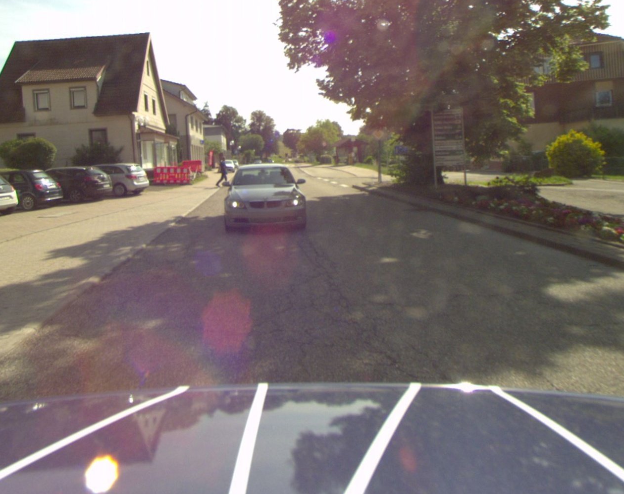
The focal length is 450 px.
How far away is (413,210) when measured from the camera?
13230 millimetres

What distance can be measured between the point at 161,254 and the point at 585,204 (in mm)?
12042

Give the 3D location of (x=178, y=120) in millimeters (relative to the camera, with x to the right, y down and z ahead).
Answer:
(-13355, -12296, 41670)

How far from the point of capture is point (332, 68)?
19.5 metres

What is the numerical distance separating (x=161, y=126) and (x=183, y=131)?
8.67 metres

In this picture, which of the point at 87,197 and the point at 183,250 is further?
the point at 87,197

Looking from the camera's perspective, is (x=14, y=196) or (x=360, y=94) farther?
(x=360, y=94)

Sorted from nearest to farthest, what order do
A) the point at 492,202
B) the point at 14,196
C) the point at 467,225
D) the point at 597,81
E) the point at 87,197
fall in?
1. the point at 467,225
2. the point at 492,202
3. the point at 14,196
4. the point at 87,197
5. the point at 597,81

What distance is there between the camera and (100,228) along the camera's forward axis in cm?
1143

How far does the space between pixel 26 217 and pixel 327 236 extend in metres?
10.7

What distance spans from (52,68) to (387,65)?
934 inches

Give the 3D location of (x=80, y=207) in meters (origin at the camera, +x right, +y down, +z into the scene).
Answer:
(-8.97, -1.47, 16.51)

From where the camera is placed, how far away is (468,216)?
10.9m

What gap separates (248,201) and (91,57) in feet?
85.8

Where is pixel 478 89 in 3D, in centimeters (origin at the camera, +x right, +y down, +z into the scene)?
(562, -542, 1542)

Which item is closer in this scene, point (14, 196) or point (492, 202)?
point (492, 202)

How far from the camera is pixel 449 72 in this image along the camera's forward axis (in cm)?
1338

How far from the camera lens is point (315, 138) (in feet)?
223

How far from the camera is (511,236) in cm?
867

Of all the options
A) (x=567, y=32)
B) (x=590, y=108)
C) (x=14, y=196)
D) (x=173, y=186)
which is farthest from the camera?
(x=590, y=108)

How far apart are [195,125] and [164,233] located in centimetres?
3855

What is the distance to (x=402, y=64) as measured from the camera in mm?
14641

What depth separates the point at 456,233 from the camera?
959 centimetres
